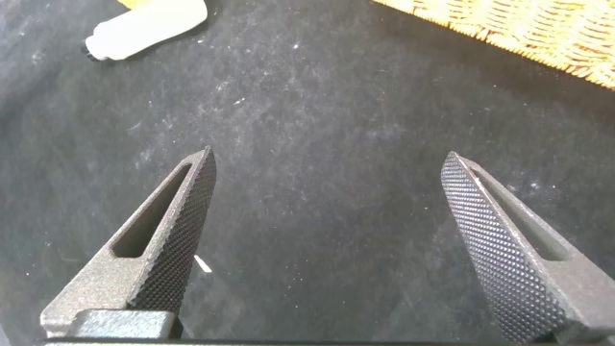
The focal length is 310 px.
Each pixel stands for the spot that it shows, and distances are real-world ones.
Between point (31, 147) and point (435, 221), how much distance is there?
0.46 metres

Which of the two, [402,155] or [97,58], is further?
[97,58]

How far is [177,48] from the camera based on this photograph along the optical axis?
345 millimetres

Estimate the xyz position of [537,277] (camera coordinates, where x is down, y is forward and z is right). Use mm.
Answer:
(24, 74, 56)

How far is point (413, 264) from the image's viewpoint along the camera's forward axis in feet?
0.67

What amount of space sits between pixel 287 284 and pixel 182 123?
0.619 feet

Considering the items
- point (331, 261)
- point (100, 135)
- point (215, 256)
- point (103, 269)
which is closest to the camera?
point (103, 269)

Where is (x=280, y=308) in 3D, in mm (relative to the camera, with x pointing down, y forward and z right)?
(95, 224, -18)

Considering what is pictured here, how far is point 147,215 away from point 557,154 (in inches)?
9.27

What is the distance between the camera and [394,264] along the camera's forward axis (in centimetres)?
20.9

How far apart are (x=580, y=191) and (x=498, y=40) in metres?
0.12

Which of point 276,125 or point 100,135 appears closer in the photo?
point 276,125

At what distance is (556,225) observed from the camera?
18.7 cm

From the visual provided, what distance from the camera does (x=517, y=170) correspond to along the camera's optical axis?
203 millimetres

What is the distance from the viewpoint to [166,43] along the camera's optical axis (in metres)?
0.35

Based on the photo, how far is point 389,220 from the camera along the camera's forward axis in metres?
0.22

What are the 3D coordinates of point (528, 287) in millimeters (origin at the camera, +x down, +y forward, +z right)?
(28, 77, 55)

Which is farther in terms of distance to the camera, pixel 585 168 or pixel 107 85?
pixel 107 85

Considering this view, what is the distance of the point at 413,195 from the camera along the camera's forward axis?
218 millimetres

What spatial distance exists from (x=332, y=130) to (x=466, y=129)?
0.10 m

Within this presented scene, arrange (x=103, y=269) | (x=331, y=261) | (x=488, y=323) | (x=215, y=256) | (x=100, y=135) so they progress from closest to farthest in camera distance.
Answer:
1. (x=103, y=269)
2. (x=488, y=323)
3. (x=331, y=261)
4. (x=215, y=256)
5. (x=100, y=135)

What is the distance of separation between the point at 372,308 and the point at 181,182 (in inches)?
6.04

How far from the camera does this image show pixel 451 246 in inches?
7.92
